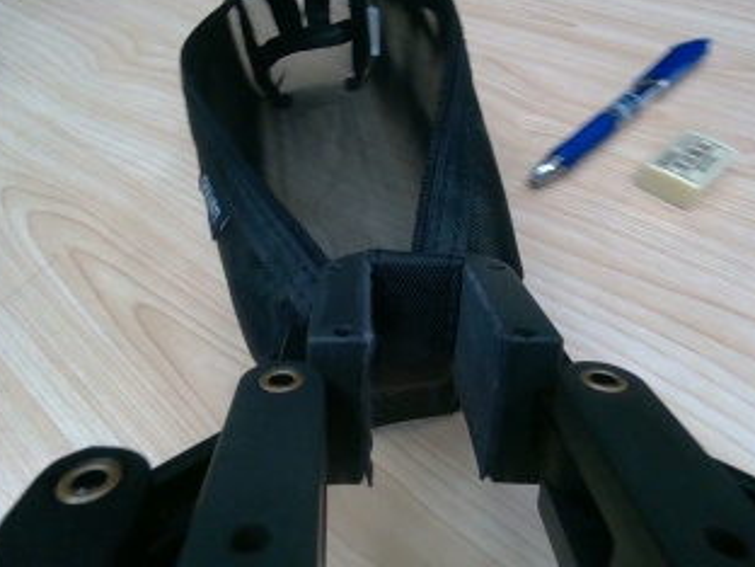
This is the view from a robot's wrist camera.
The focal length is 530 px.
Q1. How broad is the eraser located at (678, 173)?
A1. 2.2 centimetres

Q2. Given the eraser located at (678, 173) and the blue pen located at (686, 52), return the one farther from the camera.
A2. The blue pen

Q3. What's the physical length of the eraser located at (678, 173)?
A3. 3.3 centimetres

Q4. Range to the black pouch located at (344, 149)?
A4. 24.9 centimetres

